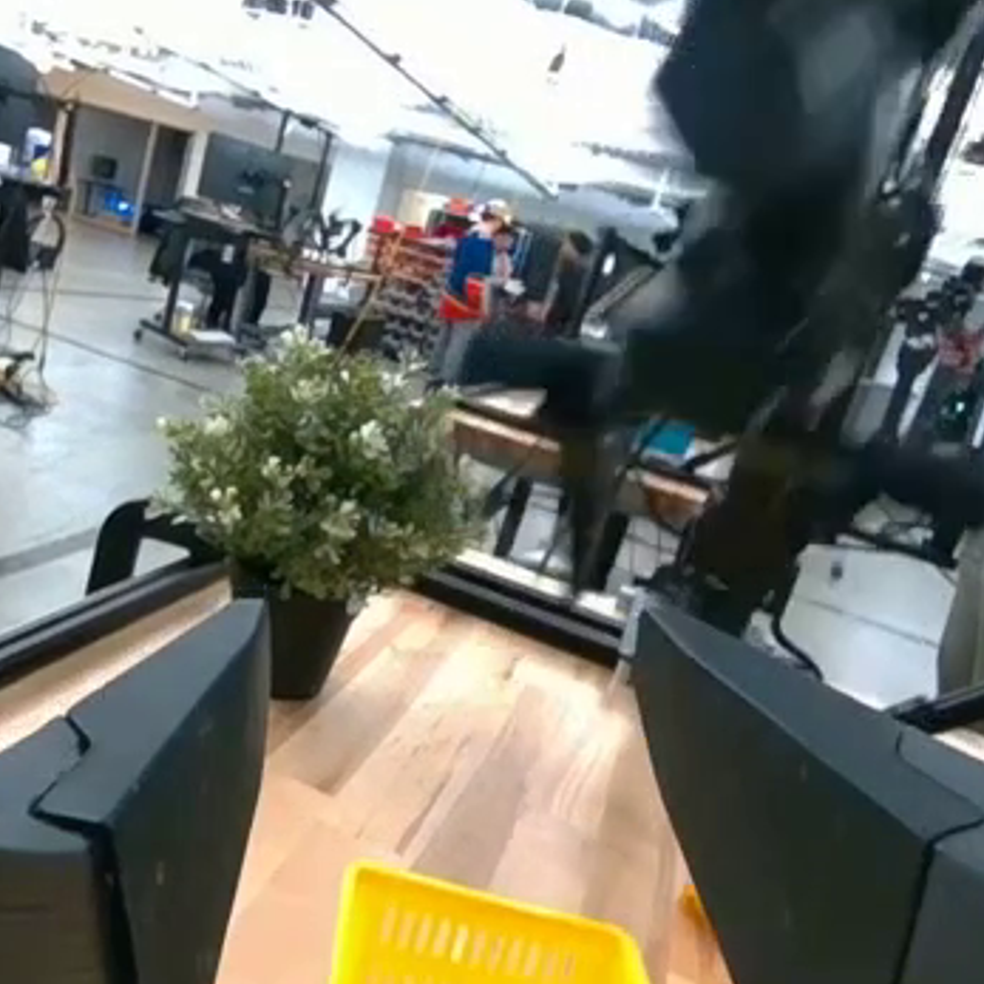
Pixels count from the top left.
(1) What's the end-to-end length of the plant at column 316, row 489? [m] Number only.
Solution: 0.195
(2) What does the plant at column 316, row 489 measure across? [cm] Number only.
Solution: 13.7
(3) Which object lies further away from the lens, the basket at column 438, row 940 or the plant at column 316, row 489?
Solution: plant
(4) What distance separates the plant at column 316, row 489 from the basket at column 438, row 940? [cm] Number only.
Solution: 23.7
